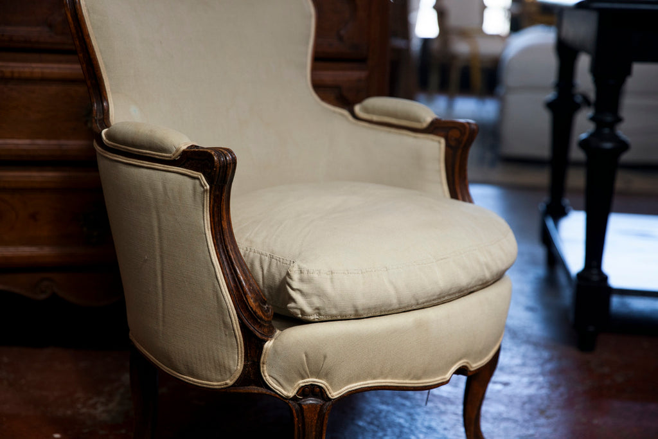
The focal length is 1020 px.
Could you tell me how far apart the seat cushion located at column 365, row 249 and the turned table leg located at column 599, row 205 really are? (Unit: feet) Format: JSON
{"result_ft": 3.3}
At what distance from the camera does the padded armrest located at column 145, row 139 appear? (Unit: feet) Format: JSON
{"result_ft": 5.8}
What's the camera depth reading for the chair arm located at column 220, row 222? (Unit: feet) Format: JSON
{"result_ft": 5.7}
